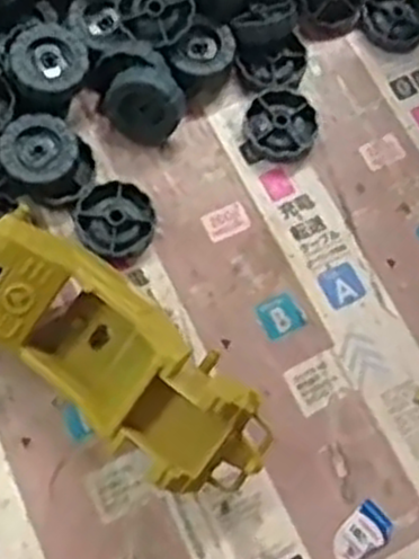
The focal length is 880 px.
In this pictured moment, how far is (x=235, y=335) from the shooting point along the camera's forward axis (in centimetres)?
43.1

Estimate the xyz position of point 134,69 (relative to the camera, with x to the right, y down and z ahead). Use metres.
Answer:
(-0.038, -0.105, 0.431)

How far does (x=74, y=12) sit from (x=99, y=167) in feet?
0.267

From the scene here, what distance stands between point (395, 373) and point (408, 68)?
170 mm

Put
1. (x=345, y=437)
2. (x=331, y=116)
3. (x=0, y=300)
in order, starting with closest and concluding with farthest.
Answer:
(x=0, y=300)
(x=345, y=437)
(x=331, y=116)

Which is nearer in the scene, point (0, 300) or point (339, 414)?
point (0, 300)

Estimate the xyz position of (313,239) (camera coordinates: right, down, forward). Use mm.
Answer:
(53, -21, 448)

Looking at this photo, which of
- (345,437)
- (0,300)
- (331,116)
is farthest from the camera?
(331,116)

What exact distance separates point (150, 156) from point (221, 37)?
7.3 centimetres

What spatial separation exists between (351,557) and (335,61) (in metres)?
0.255

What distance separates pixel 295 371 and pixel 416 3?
21.6 centimetres

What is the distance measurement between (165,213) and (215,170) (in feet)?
0.122

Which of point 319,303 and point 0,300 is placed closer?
point 0,300

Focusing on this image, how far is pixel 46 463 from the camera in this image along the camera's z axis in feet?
1.334

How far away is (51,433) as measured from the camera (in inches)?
16.16

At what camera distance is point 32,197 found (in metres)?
0.435

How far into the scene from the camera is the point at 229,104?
468 millimetres

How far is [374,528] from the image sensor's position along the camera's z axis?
16.10 inches

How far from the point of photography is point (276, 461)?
0.414 meters

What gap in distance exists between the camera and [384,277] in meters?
0.445

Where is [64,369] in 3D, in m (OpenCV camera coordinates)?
(-0.066, 0.040, 0.402)

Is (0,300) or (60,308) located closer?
(0,300)

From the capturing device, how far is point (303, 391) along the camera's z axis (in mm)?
425
